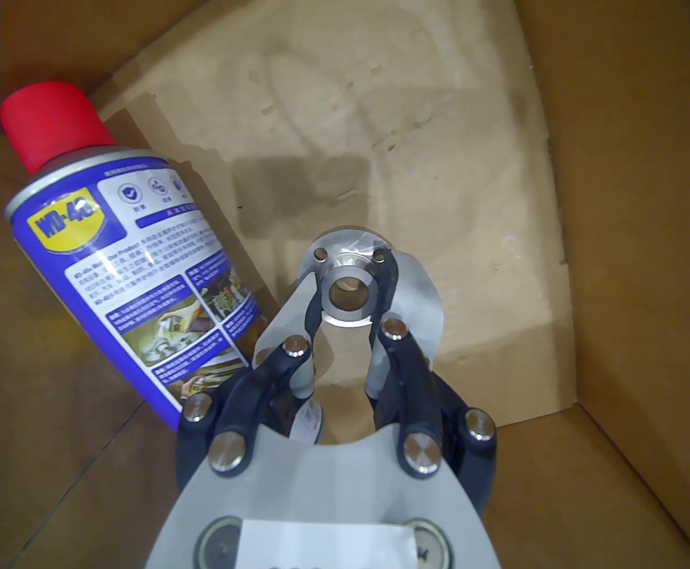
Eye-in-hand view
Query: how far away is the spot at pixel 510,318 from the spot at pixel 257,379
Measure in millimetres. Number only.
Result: 144
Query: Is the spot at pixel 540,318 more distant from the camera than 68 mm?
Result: yes
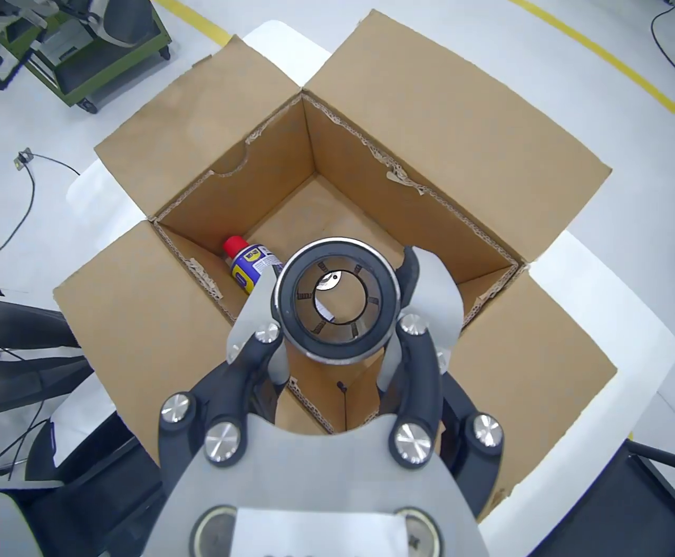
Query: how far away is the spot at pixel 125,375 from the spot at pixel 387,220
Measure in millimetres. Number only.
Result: 351
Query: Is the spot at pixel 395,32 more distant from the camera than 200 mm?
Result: yes
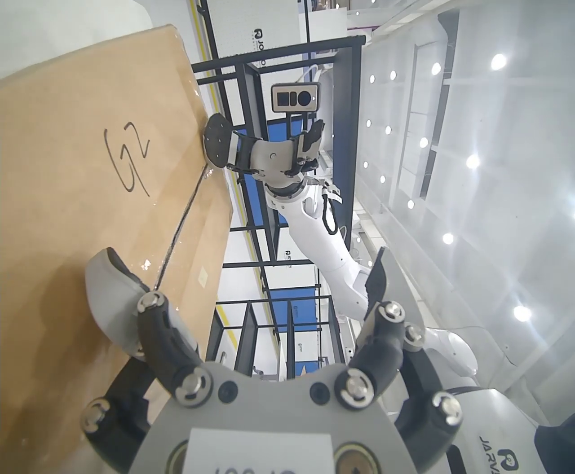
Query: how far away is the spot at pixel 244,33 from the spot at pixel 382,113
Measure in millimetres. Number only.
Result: 3877
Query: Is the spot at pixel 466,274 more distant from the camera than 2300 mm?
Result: yes
